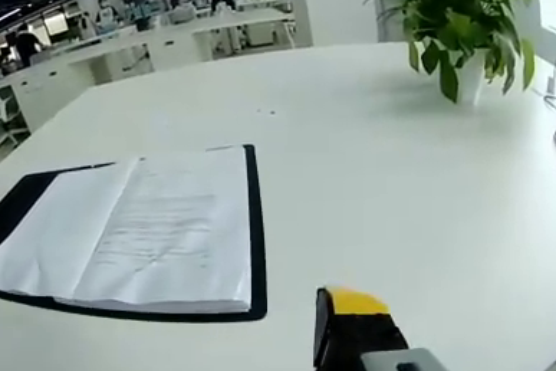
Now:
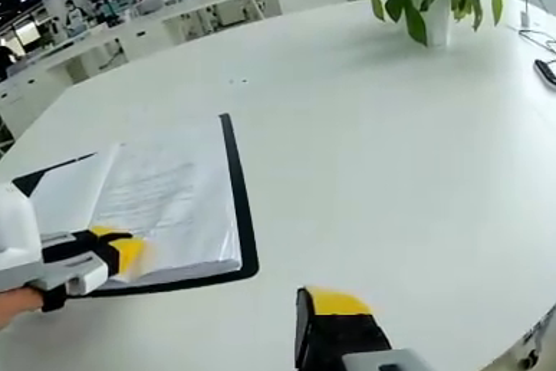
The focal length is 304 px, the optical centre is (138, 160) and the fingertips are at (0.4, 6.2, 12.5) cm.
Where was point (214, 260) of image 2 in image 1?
[226, 299]
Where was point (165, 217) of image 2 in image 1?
[180, 245]
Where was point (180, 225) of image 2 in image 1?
[194, 256]
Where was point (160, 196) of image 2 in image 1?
[176, 221]
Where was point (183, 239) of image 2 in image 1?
[196, 271]
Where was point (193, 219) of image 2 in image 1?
[208, 252]
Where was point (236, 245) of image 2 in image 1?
[248, 285]
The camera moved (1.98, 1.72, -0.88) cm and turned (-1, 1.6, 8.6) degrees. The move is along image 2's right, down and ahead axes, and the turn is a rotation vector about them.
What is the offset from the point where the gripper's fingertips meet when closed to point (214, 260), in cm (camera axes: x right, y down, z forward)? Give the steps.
In image 1: (226, 299)
Lens distortion: too large to triangulate
Depth by eye ≈ 25.4 cm
Right of the camera ≈ 6.7 cm
Down from the camera ≈ 8.9 cm
Offset = (right, down, depth) - fingertips = (6.7, 8.9, 25.4) - (0.4, 6.2, 12.5) = (6.3, 2.7, 12.9) cm
Is that point where the fingertips would close? no
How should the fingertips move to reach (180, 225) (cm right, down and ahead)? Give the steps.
In image 1: (194, 256)
Lens distortion: too large to triangulate
Depth by eye ≈ 31.5 cm
Right of the camera ≈ 4.4 cm
Down from the camera ≈ 6.9 cm
Offset = (right, down, depth) - fingertips = (4.4, 6.9, 31.5) - (0.4, 6.2, 12.5) = (4.0, 0.7, 19.0) cm
Is that point where the fingertips would close? no
